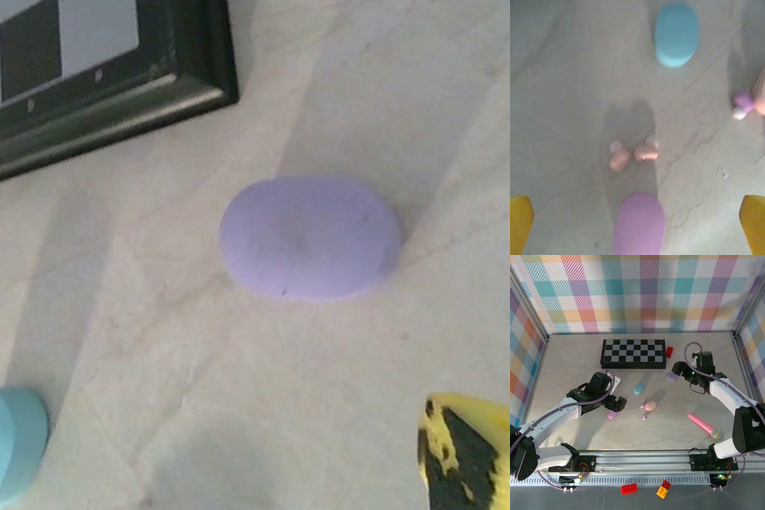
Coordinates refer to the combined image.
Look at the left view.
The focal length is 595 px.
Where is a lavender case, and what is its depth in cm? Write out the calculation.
Position in the image: (311, 236)
Endpoints: (219, 237), (401, 237)
Span in pixels = 401 - 219 = 182 px
True span ≈ 6.0 cm
Depth = focal length · true span / span in pixels = 595 · 6.0 / 182 = 19.6 cm
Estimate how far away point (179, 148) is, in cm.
25.6
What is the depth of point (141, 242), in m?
0.262
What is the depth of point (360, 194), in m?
0.182
